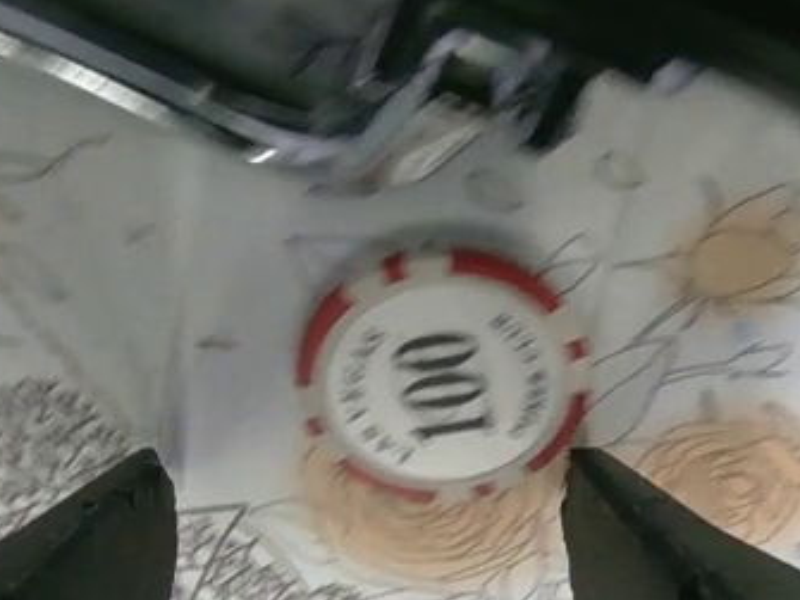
> how wide the red-and-white chip seen at (438, 359) is? Give it in meters.
0.040 m.
> Can you tell how far the red-and-white chip seen at (438, 359) is from the camera? Give it in meters.
0.142 m.
